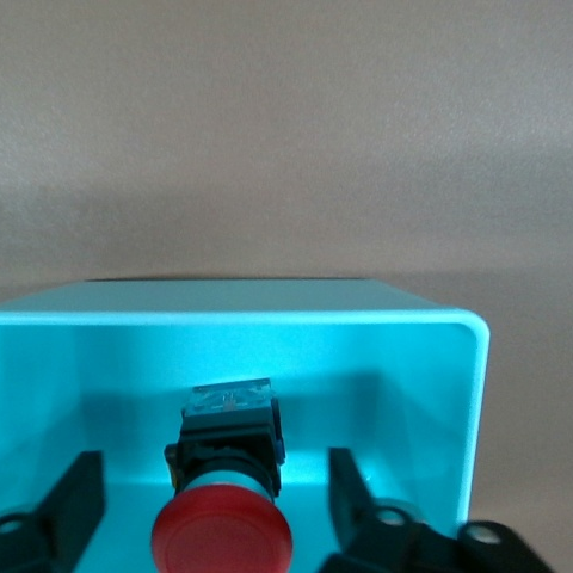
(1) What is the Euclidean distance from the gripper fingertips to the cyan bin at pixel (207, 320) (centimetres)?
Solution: Approx. 7.2 cm
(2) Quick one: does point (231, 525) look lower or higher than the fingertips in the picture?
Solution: Lower
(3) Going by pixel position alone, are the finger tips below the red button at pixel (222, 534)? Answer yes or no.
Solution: No
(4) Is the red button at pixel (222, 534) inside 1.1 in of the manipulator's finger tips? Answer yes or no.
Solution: No
